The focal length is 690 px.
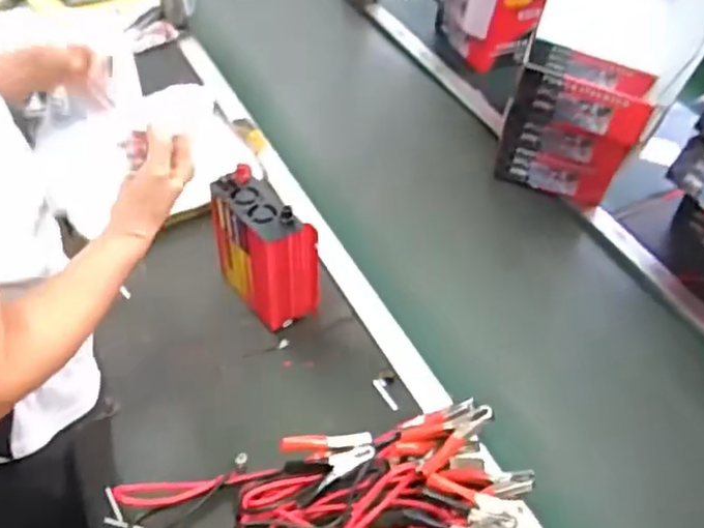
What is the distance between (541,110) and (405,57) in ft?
1.702

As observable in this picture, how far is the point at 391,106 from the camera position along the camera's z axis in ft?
4.562

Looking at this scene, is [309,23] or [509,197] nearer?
[509,197]

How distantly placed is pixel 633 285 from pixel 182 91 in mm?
824

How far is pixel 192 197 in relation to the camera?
3.563 feet

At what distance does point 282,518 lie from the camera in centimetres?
73.8

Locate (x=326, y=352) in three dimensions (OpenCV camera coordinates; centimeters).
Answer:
(-3.4, 12.0, 93.8)

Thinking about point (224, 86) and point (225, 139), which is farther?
point (224, 86)

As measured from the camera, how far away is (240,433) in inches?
33.82

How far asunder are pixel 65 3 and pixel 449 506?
1.251m

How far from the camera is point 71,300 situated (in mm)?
629

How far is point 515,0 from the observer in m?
1.372

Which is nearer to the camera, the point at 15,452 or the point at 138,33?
the point at 15,452

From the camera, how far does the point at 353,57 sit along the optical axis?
5.274 ft

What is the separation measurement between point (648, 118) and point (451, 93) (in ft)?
1.714

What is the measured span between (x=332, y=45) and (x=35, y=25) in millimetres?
679

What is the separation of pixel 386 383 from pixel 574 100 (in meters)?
0.517

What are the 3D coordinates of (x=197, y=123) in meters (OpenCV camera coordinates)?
(-0.264, -0.240, 1.191)

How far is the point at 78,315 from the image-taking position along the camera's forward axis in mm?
632

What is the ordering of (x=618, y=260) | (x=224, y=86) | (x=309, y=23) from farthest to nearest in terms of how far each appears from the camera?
(x=309, y=23) > (x=224, y=86) > (x=618, y=260)

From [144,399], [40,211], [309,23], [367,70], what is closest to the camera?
[40,211]

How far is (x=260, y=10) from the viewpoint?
1905 millimetres

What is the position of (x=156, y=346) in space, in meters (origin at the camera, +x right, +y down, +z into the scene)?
(-0.265, 0.112, 0.951)
